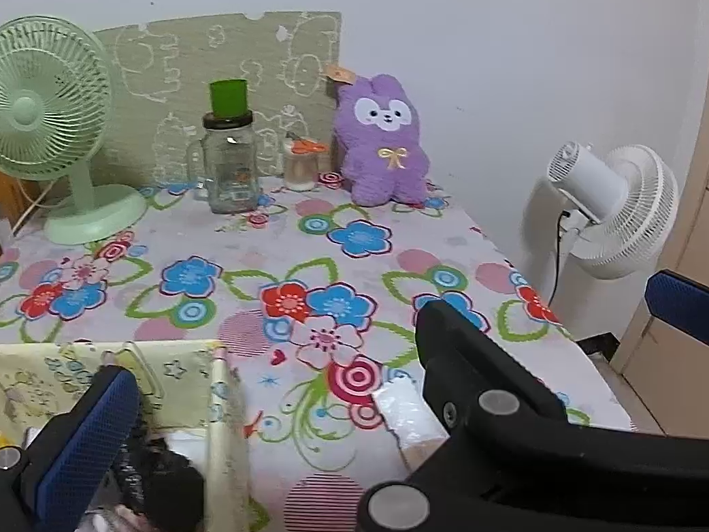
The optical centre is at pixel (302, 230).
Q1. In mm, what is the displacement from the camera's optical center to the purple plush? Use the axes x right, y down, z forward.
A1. (112, -127, 593)

